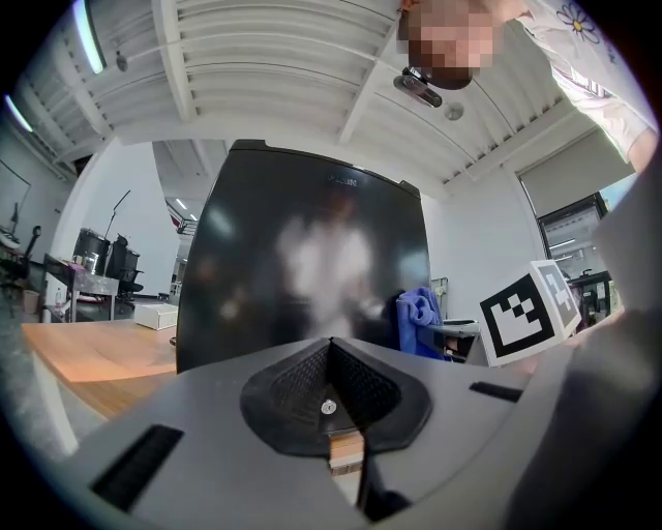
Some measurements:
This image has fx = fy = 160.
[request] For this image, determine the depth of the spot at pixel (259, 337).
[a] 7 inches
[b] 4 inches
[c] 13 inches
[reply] [a]
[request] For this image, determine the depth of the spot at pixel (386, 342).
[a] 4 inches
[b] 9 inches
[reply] [b]
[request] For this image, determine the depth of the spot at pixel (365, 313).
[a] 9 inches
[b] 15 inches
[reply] [a]
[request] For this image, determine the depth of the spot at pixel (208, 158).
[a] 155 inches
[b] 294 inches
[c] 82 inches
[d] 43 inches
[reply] [a]
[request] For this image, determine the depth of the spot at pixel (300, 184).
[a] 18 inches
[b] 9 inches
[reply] [b]
